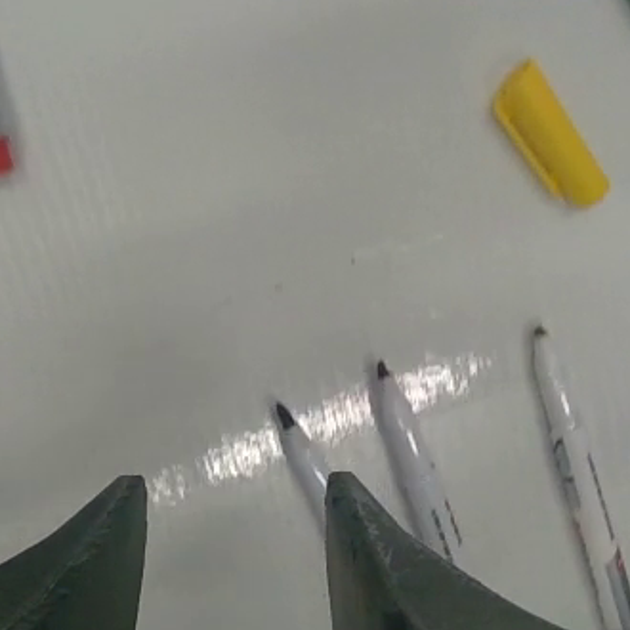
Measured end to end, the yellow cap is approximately 1.6 inches.
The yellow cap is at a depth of 7.5 inches.
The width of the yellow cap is 0.5 inches.
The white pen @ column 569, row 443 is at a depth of 8.5 inches.
